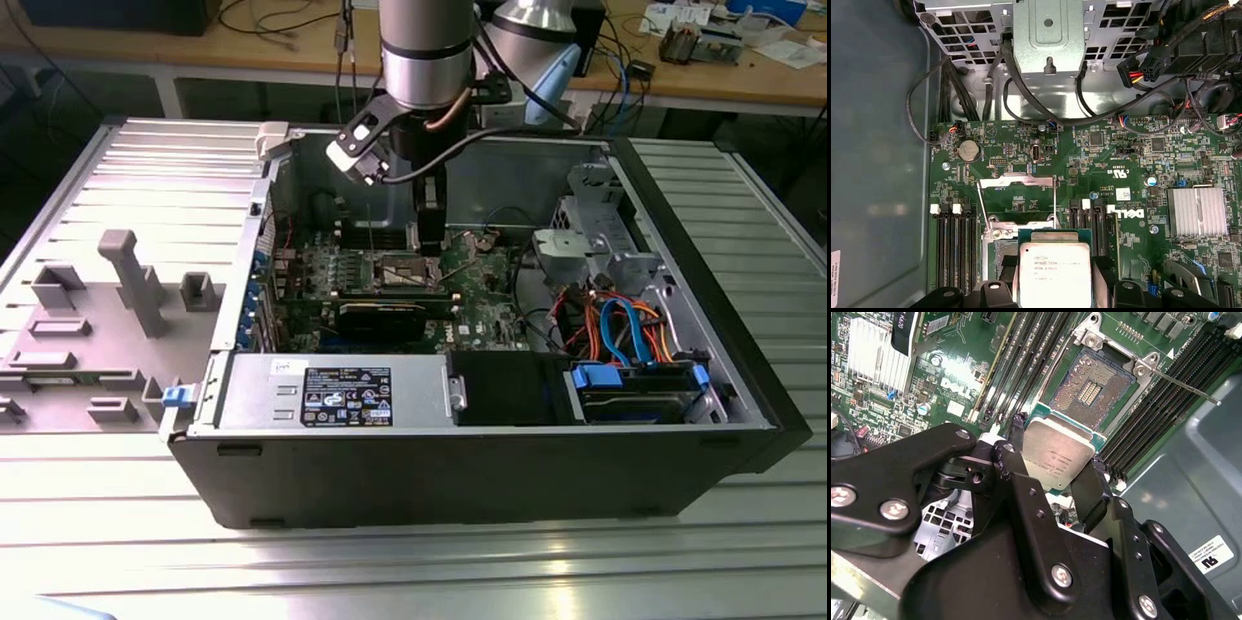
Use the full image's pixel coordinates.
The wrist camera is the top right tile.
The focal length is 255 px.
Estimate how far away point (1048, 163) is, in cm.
24.4
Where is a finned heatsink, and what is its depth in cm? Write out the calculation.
Location: (1197, 212)
Edge pixels: (1197, 188), (1198, 235)
Span in pixels = sqrt((1198 - 1197)^2 + (235 - 188)^2) = 47 px
Actual span: about 4.1 cm
Distance from the camera = focal length * actual span / span in pixels = 255 * 4.1 / 47 = 22.2 cm
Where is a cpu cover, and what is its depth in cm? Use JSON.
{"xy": [1018, 182], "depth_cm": 24.3}
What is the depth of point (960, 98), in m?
0.263
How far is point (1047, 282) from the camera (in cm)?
14.5
